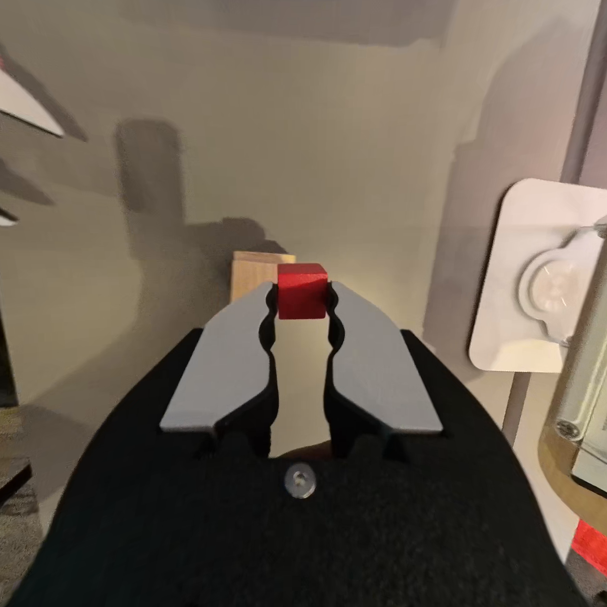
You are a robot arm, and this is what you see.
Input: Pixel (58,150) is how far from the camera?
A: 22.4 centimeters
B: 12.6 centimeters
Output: A
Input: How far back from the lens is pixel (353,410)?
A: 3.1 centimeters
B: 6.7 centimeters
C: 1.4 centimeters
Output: B
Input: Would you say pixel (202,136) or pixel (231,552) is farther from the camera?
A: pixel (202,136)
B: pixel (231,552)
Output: A
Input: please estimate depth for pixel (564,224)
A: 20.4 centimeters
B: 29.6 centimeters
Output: B
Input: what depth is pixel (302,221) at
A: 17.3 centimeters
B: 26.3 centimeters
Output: B
